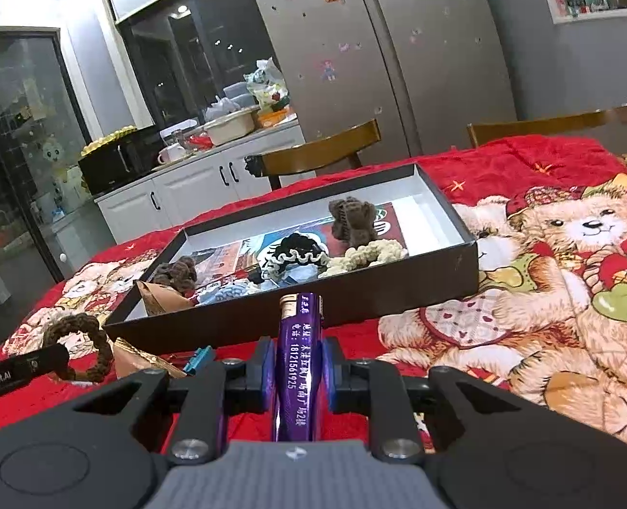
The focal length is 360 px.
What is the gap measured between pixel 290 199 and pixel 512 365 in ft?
1.09

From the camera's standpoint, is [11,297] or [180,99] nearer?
[11,297]

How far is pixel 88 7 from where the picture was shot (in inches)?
73.19

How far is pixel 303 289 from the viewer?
0.24 m

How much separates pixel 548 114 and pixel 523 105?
191mm

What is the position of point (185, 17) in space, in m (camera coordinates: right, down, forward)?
(-0.860, -1.641, 1.999)

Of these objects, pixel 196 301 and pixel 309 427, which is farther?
pixel 196 301

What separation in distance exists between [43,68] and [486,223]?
2893mm

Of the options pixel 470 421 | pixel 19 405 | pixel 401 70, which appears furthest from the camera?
pixel 401 70

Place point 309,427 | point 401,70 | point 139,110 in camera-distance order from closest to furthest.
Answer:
1. point 309,427
2. point 401,70
3. point 139,110

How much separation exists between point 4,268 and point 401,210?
6.508 feet

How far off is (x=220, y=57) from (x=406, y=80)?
143.3cm

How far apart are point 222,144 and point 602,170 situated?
1934 millimetres

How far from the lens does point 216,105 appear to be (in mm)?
1839

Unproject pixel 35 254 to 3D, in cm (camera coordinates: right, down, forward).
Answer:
(-160.6, -0.7, 165.1)

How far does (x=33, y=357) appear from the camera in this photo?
0.18 m

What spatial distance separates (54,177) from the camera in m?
1.92

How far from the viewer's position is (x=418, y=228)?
0.34 meters

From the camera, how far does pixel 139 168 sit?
2.01 m

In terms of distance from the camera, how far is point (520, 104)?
4.334ft

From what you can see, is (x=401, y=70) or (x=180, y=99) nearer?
(x=401, y=70)

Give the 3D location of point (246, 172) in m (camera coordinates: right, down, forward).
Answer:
(-0.363, -0.447, 1.934)

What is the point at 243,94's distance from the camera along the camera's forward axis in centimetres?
207.7
